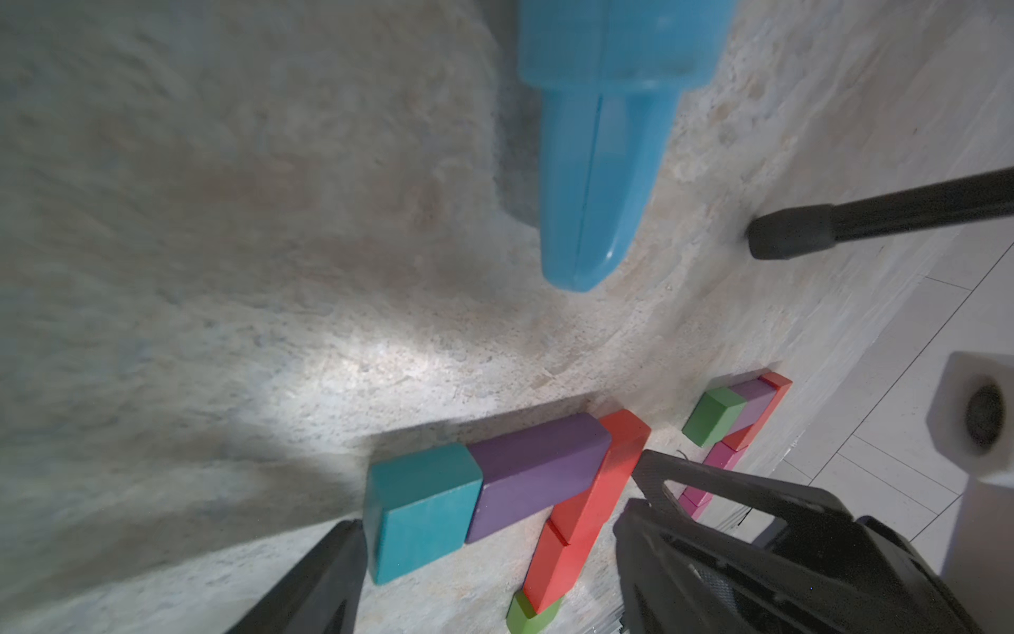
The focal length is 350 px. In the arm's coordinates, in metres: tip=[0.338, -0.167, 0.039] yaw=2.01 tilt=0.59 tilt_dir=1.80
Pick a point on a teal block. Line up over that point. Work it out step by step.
Teal block: pixel (424, 487)
Where the gripper would land: (475, 500)
Offset right in the picture ≈ -0.012 m
Offset up in the picture ≈ 0.011 m
Picture right, in the arm's axes = (cos(yaw), sin(yaw)) = (cos(2.01), sin(2.01)) = (-0.425, 0.905)
Picture up, in the arm's axes = (-sin(yaw), cos(yaw)) = (-0.905, -0.425)
Move = offset right × picture right + offset up × picture up = -0.012 × (-0.425, 0.905) + 0.011 × (-0.905, -0.425) = (-0.005, -0.016) m
Goal = tip + move = (0.338, -0.167) + (-0.005, -0.016) = (0.333, -0.183) m
Distance to move = √((-0.005)² + (-0.016)²) = 0.017 m
Lined up to begin with (within 0.02 m)? 0.017 < 0.02, so yes
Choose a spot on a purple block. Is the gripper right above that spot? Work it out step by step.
Purple block: pixel (540, 463)
Where the gripper would land: (475, 500)
Offset right in the picture ≈ 0.025 m
Offset up in the picture ≈ -0.002 m
Picture right, in the arm's axes = (cos(yaw), sin(yaw)) = (cos(2.01), sin(2.01)) = (-0.425, 0.905)
Picture up, in the arm's axes = (-sin(yaw), cos(yaw)) = (-0.905, -0.425)
Move = offset right × picture right + offset up × picture up = 0.025 × (-0.425, 0.905) + (-0.002) × (-0.905, -0.425) = (-0.009, 0.023) m
Goal = tip + move = (0.338, -0.167) + (-0.009, 0.023) = (0.329, -0.144) m
Distance to move = √((-0.009)² + 0.023²) = 0.025 m
Lined up (within 0.02 m)? 0.025 ≥ 0.02, so no
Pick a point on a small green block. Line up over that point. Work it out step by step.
Small green block: pixel (720, 406)
Where the gripper would land: (475, 500)
Offset right in the picture ≈ 0.164 m
Offset up in the picture ≈ -0.055 m, ignoring height (the point only appears above the landing spot because of the viewpoint)
Picture right, in the arm's axes = (cos(yaw), sin(yaw)) = (cos(2.01), sin(2.01)) = (-0.425, 0.905)
Picture up, in the arm's axes = (-sin(yaw), cos(yaw)) = (-0.905, -0.425)
Move = offset right × picture right + offset up × picture up = 0.164 × (-0.425, 0.905) + (-0.055) × (-0.905, -0.425) = (-0.020, 0.172) m
Goal = tip + move = (0.338, -0.167) + (-0.020, 0.172) = (0.318, 0.005) m
Distance to move = √((-0.020)² + 0.172²) = 0.173 m
Lined up to begin with (within 0.02 m)? 0.173 ≥ 0.02, so no
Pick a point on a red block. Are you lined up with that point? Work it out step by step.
Red block: pixel (579, 516)
Where the gripper would land: (475, 500)
Offset right in the picture ≈ 0.052 m
Offset up in the picture ≈ -0.056 m
Picture right, in the arm's axes = (cos(yaw), sin(yaw)) = (cos(2.01), sin(2.01)) = (-0.425, 0.905)
Picture up, in the arm's axes = (-sin(yaw), cos(yaw)) = (-0.905, -0.425)
Move = offset right × picture right + offset up × picture up = 0.052 × (-0.425, 0.905) + (-0.056) × (-0.905, -0.425) = (0.029, 0.071) m
Goal = tip + move = (0.338, -0.167) + (0.029, 0.071) = (0.367, -0.096) m
Distance to move = √(0.029² + 0.071²) = 0.077 m
Lined up (within 0.02 m)? 0.077 ≥ 0.02, so no
